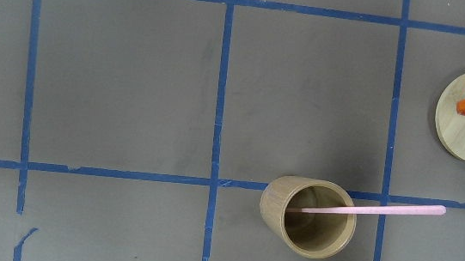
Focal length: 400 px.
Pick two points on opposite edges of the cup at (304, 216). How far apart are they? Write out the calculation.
Physical size ≈ 8.0 cm
Edges: (282, 239), (337, 184)
Size in the image = √((337 − 282)² + (239 − 184)²) = 78 px
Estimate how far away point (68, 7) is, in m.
0.503
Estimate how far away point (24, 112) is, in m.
0.507
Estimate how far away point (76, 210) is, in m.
0.521
